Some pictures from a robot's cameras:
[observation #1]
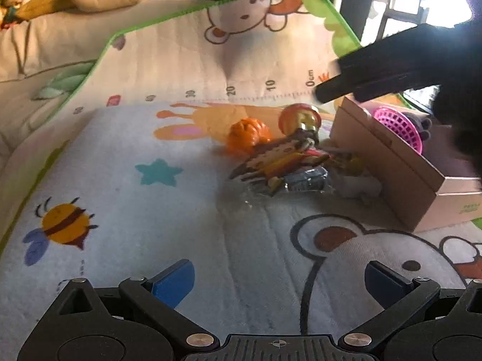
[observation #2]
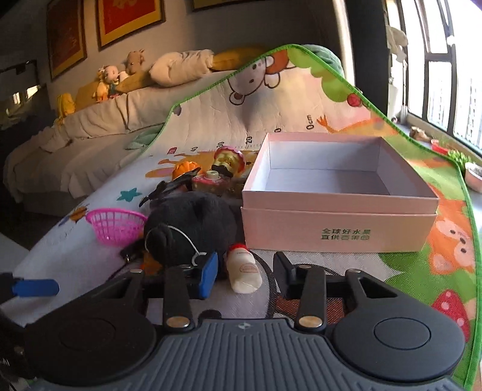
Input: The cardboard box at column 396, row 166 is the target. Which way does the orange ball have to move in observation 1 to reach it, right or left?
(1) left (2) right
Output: 2
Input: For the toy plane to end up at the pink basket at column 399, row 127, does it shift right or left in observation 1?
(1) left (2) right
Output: 2
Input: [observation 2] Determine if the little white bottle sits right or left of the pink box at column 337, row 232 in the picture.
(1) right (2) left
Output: 2
